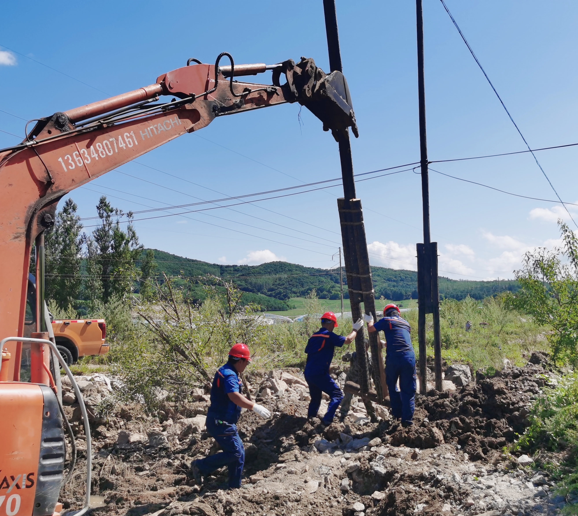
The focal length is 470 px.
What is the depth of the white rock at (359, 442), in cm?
654.7
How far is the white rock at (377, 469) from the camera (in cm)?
536.3
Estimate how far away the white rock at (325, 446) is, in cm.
669.9
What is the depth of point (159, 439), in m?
7.625
